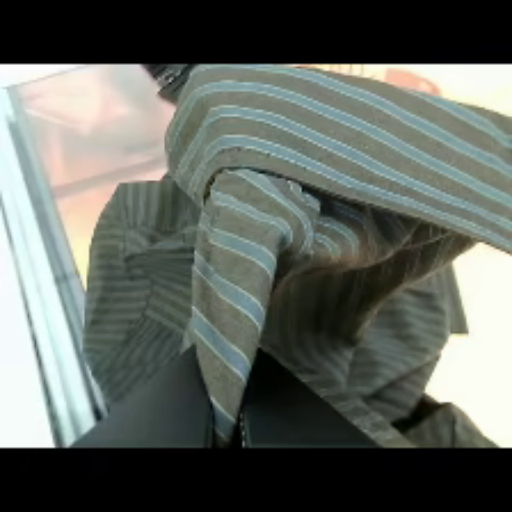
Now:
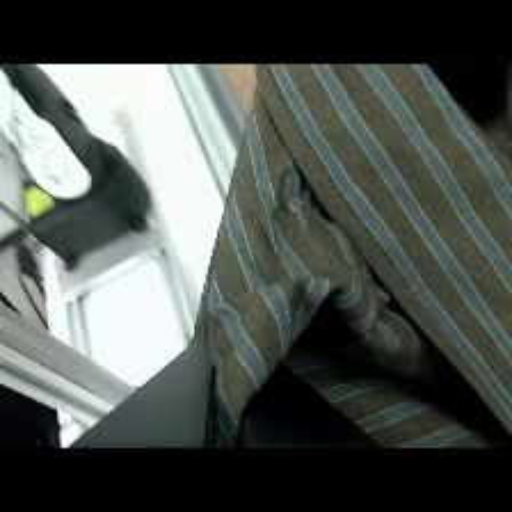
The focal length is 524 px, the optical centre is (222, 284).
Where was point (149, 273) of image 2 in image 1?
out of view
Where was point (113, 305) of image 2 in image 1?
out of view
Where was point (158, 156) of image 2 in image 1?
out of view
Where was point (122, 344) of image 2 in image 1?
out of view
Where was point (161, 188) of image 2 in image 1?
out of view
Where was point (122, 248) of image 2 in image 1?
out of view
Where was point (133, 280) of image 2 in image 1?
out of view
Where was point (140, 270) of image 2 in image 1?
out of view
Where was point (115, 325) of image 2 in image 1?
out of view
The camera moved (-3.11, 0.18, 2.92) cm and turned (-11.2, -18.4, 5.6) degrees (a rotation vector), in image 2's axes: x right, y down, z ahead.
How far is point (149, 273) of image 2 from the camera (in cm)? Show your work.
In image 1: out of view, so can't triangulate
Estimated depth ≈ 60.9 cm
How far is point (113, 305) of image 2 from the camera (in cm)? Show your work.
In image 1: out of view, so can't triangulate
Estimated depth ≈ 60.7 cm
